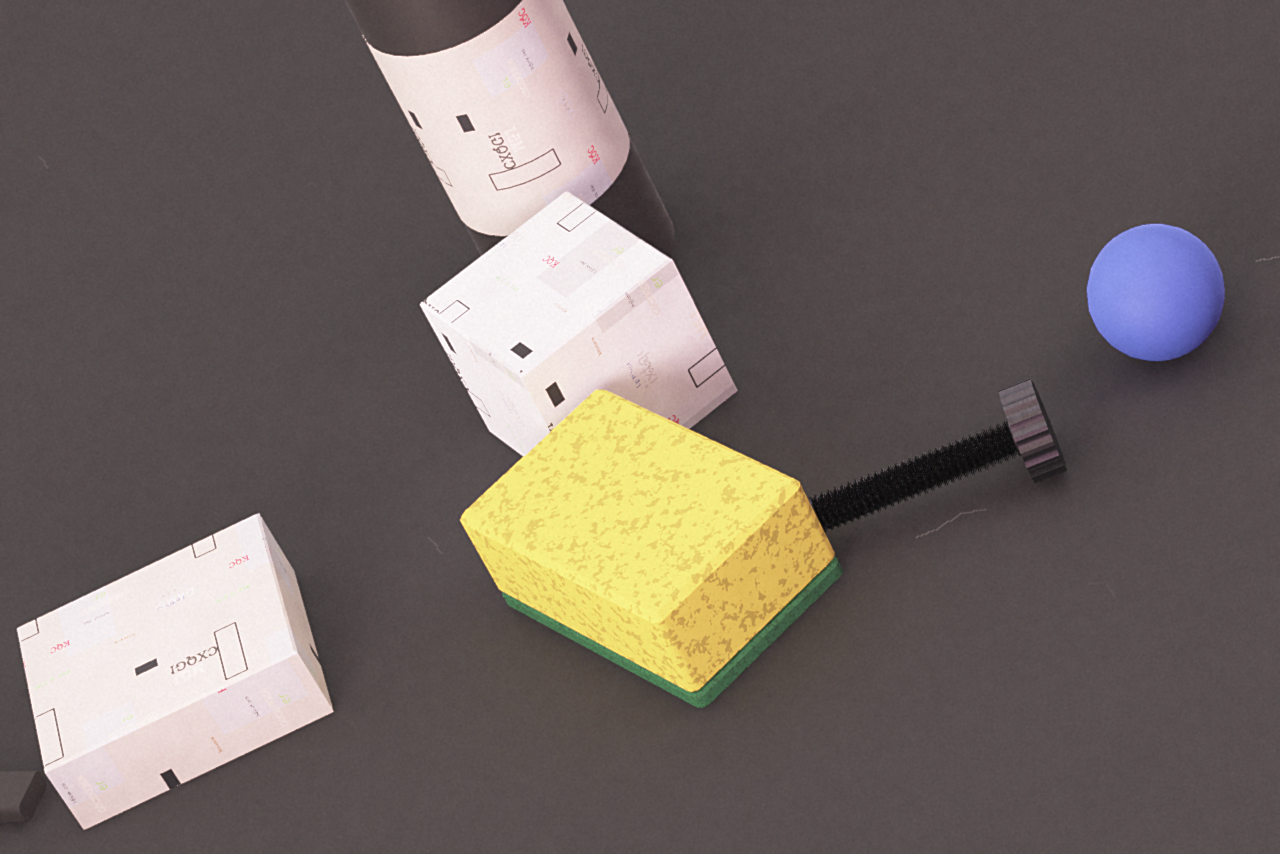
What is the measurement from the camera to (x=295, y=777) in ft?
4.315

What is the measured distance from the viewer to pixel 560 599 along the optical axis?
1.293 m

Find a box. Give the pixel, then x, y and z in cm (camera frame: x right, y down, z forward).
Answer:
(575, 327), at (-1.9, -3.0, 132.5)

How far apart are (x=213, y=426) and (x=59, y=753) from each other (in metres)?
0.171

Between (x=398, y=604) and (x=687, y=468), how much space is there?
4.65 inches

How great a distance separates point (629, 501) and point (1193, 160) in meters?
0.216

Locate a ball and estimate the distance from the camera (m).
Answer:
[1155, 292], 1.276 m

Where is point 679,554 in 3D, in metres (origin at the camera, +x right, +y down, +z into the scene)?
(0.011, 0.036, 1.261)

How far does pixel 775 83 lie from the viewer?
1.477 metres

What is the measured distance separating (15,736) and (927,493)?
0.979 feet

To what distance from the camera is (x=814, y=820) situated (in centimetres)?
122.0

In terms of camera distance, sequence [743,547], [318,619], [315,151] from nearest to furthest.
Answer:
[743,547], [318,619], [315,151]

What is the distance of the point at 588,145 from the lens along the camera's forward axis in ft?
4.559

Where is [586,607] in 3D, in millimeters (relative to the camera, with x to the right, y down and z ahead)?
(-15, 52, 1281)

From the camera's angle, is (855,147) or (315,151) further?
(315,151)

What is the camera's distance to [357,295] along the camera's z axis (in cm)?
148.0

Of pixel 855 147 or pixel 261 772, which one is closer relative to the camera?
pixel 261 772

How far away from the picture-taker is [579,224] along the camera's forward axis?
1362 millimetres

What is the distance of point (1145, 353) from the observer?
4.224 feet
